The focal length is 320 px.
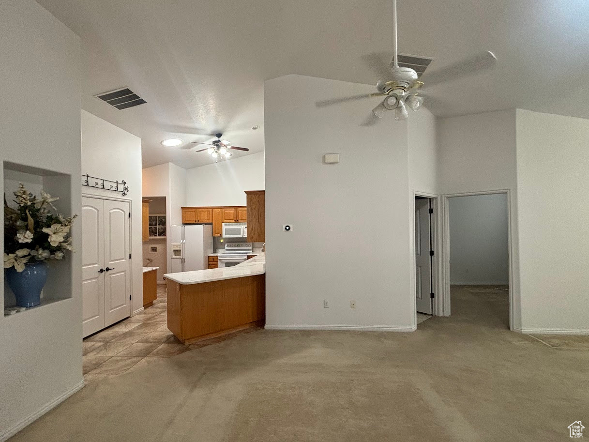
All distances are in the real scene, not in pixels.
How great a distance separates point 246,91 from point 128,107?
1.65 m

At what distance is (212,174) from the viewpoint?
8820mm

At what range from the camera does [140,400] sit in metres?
2.69

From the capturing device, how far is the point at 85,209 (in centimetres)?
429

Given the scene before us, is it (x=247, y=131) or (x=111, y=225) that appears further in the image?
(x=247, y=131)

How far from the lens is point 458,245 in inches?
314

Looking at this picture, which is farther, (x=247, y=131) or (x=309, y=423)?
(x=247, y=131)

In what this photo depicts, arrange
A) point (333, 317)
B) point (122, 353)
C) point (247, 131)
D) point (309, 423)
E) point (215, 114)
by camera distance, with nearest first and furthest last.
point (309, 423) < point (122, 353) < point (333, 317) < point (215, 114) < point (247, 131)

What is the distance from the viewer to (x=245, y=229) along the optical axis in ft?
27.1

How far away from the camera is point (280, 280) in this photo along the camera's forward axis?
14.6 ft

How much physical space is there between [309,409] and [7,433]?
2154 mm

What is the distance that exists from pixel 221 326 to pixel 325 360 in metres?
1.57

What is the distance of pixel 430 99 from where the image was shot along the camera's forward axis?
4410 mm

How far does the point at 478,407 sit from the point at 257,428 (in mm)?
1756

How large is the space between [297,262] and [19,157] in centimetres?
315

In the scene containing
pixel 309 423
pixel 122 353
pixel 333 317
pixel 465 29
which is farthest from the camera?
pixel 333 317

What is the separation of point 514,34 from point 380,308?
11.1ft

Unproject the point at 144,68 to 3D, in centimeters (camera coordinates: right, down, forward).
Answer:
(-166, -169, 349)

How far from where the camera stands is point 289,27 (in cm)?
321

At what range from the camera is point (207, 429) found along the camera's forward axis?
90.0 inches

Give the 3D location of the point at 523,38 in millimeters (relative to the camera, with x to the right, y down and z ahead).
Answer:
(2173, -1723, 2984)

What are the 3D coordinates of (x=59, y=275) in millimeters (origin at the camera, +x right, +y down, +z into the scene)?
(-2115, 488, 2840)

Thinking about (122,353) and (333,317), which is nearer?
(122,353)
